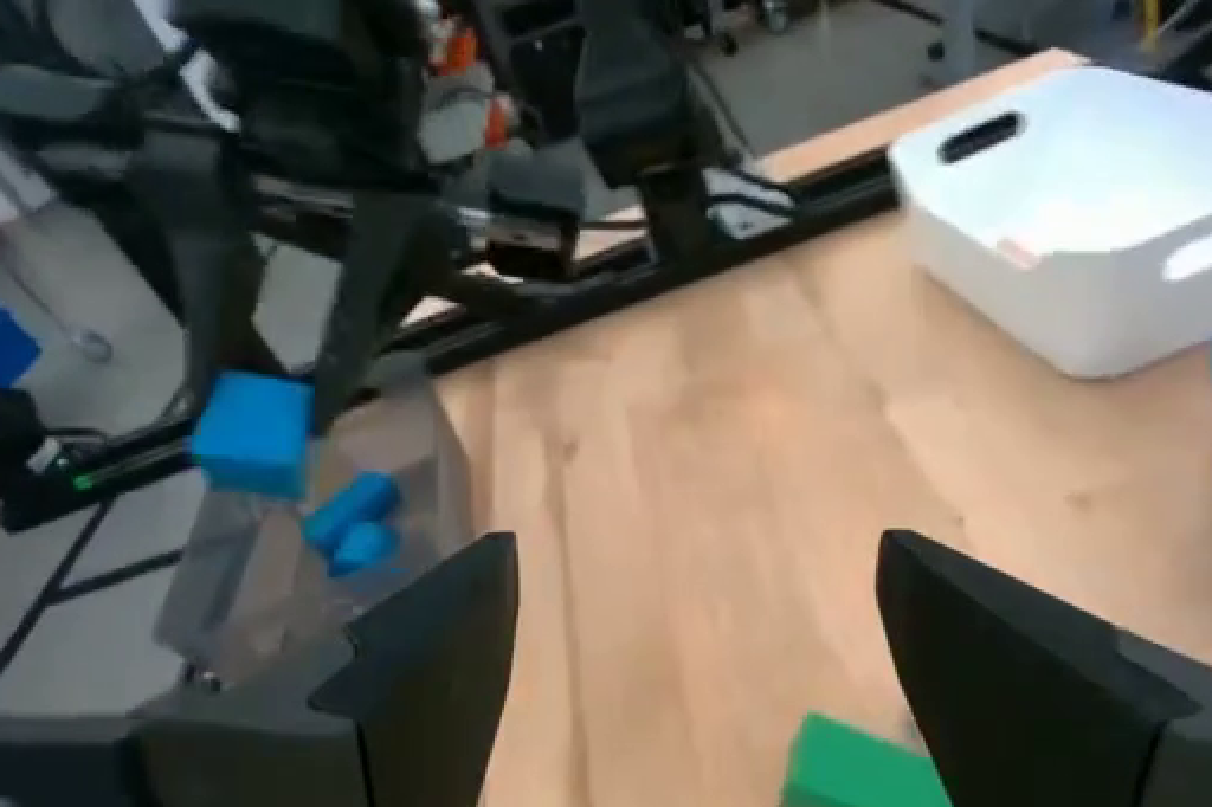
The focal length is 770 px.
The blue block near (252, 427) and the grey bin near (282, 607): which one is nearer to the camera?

It looks like the blue block is nearer.

